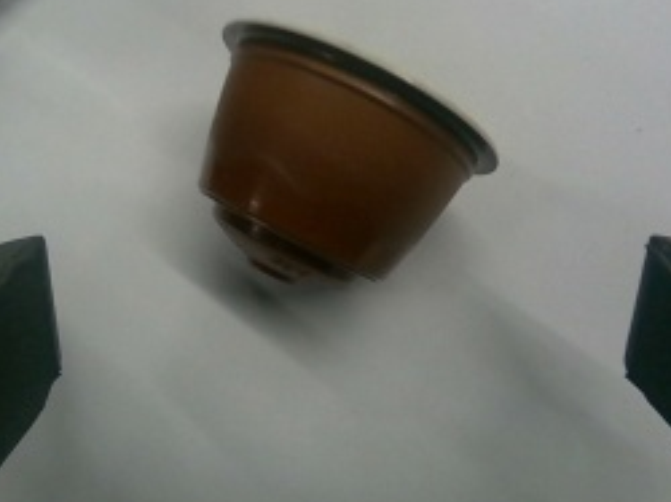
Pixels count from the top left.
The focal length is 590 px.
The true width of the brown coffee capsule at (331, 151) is 0.041 meters.
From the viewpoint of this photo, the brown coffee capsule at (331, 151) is 0.087 meters away.
